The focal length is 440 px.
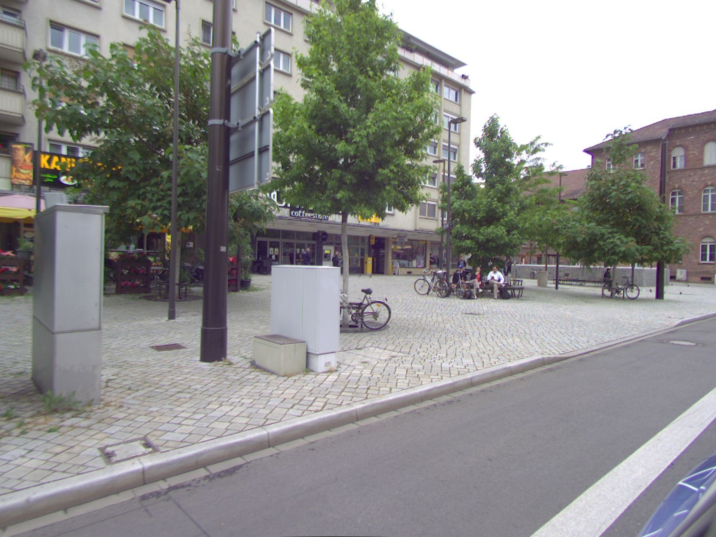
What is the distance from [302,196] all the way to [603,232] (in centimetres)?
1688

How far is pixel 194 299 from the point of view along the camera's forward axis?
1382 centimetres

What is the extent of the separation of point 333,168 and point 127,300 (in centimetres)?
752

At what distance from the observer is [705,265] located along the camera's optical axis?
48.5 m

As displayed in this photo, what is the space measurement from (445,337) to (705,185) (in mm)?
53844

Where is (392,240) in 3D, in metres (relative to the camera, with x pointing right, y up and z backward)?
(2.84, 2.24, -37.65)

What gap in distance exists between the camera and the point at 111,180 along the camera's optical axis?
37.5ft

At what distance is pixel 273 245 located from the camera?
36.7 meters

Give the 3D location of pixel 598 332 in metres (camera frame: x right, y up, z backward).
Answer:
(5.38, -1.37, -10.27)

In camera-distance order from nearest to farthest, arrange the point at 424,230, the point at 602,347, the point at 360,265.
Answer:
1. the point at 602,347
2. the point at 360,265
3. the point at 424,230

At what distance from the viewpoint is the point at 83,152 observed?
39.6ft

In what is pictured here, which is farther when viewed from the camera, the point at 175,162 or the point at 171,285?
the point at 175,162

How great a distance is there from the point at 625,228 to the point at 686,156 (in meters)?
44.1

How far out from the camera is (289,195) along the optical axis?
33.6 feet

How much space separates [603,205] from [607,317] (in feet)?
36.3

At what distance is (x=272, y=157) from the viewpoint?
5.85 meters

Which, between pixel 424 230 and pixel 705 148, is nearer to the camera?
pixel 424 230

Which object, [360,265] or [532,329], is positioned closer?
[532,329]

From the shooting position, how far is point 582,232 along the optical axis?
68.7 ft

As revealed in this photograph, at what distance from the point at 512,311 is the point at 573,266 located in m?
30.8

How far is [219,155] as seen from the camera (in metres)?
6.20

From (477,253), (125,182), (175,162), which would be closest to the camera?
(175,162)

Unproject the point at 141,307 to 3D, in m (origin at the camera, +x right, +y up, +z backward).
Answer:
(-5.67, -0.98, -11.38)
